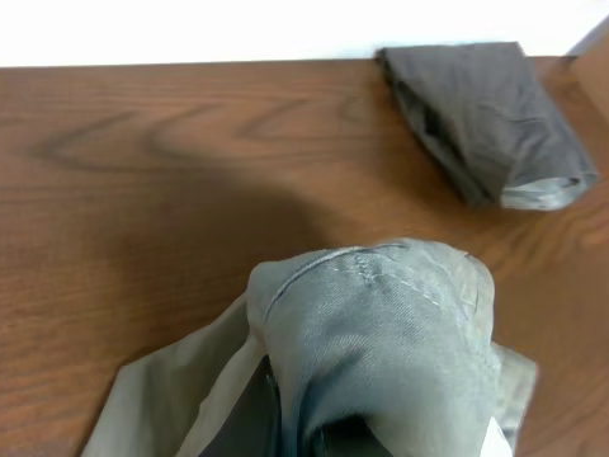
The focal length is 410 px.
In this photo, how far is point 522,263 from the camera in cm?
51.9

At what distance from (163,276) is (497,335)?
35.9cm

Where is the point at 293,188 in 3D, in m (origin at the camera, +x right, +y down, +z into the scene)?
(-0.012, -0.043, 0.447)

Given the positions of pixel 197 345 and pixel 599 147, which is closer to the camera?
pixel 197 345

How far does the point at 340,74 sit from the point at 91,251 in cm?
38.7

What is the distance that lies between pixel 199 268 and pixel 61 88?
0.23m

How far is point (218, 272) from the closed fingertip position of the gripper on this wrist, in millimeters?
292

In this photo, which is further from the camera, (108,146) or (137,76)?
(137,76)

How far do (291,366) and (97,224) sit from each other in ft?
1.09

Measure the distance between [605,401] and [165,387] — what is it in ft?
1.57

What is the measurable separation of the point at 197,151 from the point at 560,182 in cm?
45.5

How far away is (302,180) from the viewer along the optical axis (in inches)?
17.95

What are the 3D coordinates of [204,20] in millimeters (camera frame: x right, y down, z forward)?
(-106, -221, 434)

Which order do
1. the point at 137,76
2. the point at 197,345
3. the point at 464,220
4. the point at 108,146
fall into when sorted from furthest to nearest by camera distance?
the point at 464,220 → the point at 137,76 → the point at 108,146 → the point at 197,345

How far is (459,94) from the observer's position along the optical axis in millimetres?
518

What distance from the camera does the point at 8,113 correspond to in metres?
0.37

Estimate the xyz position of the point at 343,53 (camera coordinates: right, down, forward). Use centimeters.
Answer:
(5.2, -23.8, 56.2)

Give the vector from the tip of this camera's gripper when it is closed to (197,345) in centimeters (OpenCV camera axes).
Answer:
(-7.9, 5.6, 21.8)

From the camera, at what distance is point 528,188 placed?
0.54 m

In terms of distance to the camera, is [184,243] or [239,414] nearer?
[239,414]

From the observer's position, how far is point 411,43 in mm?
595

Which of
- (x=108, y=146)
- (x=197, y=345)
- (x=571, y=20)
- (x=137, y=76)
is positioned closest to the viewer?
(x=197, y=345)

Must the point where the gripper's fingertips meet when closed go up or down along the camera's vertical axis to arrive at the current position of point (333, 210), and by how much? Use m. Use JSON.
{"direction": "up", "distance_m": 0.054}

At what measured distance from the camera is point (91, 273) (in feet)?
1.11

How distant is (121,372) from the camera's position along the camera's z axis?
309 millimetres

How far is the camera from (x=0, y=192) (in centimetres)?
33.9

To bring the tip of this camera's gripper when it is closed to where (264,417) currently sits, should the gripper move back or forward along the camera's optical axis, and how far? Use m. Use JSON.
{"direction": "back", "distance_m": 0.028}
